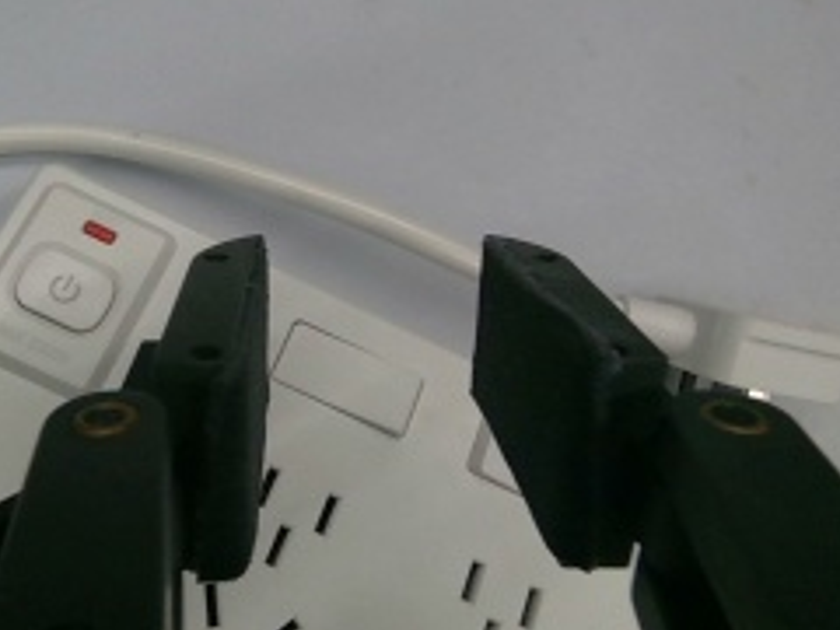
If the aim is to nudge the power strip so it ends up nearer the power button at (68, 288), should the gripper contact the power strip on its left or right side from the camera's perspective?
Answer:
Right.
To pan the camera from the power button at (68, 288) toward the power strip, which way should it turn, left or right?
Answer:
Right.
